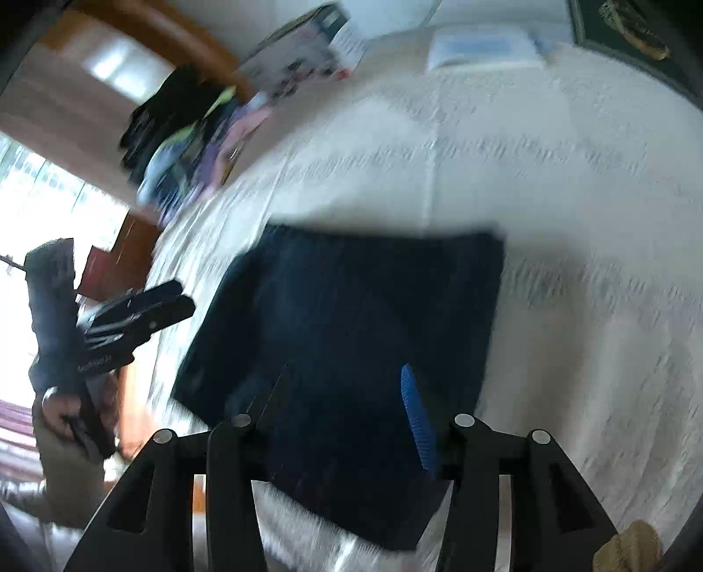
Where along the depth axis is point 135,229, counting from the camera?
It's roughly 1211 mm from the lens.
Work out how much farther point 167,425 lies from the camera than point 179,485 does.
Depth difference is 287 mm.
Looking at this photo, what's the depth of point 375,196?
Roughly 241 mm.
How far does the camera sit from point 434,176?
Looks like 214 mm.
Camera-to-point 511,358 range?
Around 143 mm.
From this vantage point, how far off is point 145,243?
Close to 1279 mm.
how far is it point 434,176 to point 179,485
Roughly 256 mm.
